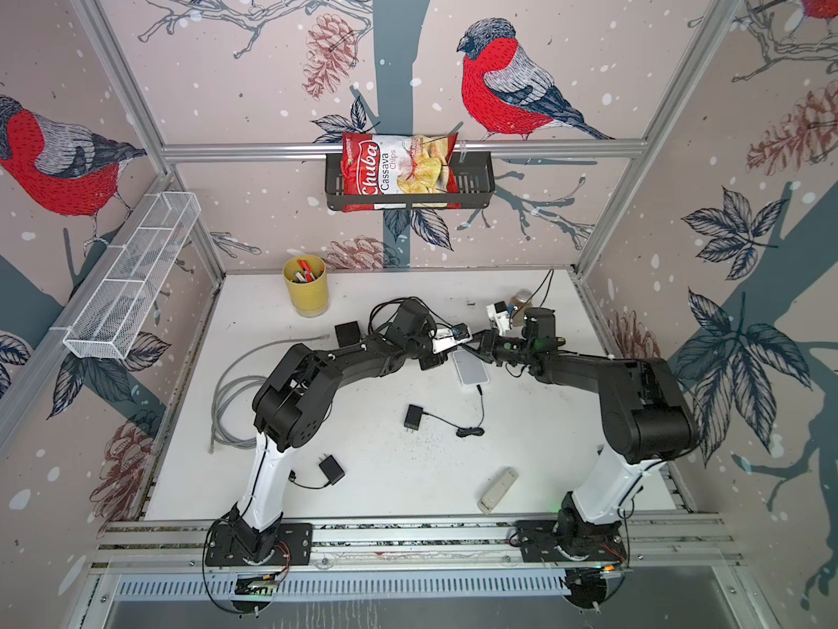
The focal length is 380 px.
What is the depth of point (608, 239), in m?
1.143
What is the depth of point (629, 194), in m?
1.027
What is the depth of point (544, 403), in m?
0.939
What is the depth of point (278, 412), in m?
0.544
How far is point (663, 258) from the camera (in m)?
0.923
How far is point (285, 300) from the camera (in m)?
1.093
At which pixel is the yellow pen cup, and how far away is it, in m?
(307, 283), 1.004 m
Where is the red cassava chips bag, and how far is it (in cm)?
(371, 163), 88.7 cm
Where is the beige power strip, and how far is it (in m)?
(504, 481), 0.790 m
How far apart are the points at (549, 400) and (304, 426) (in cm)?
67.7
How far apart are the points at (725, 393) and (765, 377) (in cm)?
9.4
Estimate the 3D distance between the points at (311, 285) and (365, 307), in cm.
19.4
